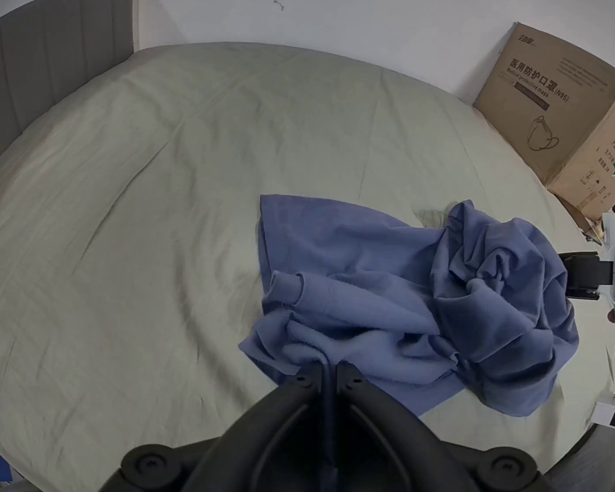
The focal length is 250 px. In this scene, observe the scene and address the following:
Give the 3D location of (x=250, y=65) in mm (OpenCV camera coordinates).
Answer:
(-156, -458, 523)

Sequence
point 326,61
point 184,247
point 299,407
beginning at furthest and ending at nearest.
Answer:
point 326,61, point 184,247, point 299,407

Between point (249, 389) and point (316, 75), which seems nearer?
point (249, 389)

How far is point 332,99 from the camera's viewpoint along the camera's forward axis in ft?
1.452

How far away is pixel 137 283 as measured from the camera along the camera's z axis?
0.173m

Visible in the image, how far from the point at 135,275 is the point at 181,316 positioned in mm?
58

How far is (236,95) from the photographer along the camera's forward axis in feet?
1.284

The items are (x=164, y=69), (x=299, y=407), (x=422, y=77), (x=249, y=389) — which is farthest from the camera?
(x=422, y=77)

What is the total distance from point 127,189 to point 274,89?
0.342m

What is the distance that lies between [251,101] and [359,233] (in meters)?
0.321

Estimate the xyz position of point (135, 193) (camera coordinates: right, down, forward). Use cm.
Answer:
(-18.5, -5.7, 22.6)

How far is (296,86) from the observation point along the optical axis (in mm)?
458

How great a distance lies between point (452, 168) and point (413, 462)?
445 millimetres

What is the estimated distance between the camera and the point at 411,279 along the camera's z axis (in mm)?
214

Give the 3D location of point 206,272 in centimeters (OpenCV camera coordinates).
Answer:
(-8.2, 2.0, 19.1)

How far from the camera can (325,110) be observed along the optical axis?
0.402 metres

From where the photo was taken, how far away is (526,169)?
0.538 metres

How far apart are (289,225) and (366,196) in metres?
0.106

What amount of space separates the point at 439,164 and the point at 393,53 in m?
0.760

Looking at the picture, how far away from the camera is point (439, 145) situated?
418 millimetres

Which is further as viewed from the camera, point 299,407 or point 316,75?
point 316,75

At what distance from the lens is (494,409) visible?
0.484 feet

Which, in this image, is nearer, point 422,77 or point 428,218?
point 428,218
